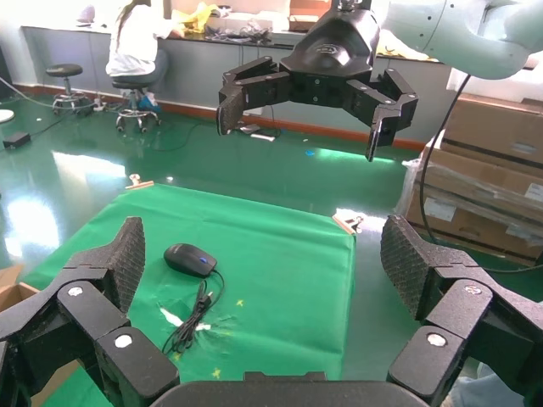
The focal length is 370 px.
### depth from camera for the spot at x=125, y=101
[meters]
It's 3.905 m away.

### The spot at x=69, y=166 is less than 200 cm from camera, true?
No.

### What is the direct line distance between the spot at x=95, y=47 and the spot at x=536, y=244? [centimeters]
The distance is about 414.1 cm.

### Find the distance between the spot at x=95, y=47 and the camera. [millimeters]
Estimated at 3792 mm.

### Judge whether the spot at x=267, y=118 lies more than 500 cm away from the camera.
No.

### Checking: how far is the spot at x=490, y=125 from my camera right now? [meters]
It's 1.820 m away.

